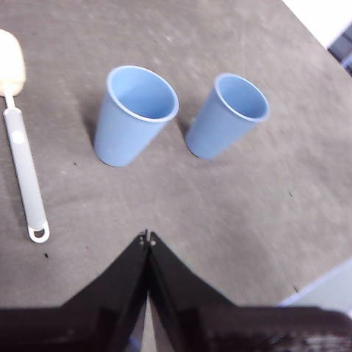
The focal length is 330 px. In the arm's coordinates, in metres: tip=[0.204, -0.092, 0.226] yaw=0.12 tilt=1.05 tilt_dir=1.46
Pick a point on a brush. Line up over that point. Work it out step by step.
Brush: at (15, 128)
Where the gripper would land: (58, 348)
Error right in the picture ≈ -0.085 m
Error up in the picture ≈ 0.215 m
Picture right, in the arm's axes = (cos(yaw), sin(yaw)) = (cos(0.12), sin(0.12)) = (0.993, 0.120)
Picture up, in the arm's axes = (-sin(yaw), cos(yaw)) = (-0.120, 0.993)
Move = error right * picture right + error up * picture up = -0.085 * (0.993, 0.120) + 0.215 * (-0.120, 0.993) = (-0.110, 0.203) m
New position = tip + move = (0.204, -0.092) + (-0.110, 0.203) = (0.094, 0.111) m
Length of the move = sqrt((-0.110)^2 + 0.203^2) = 0.231 m
Already lined up (within 0.02 m)? 0.231 >= 0.02, so no
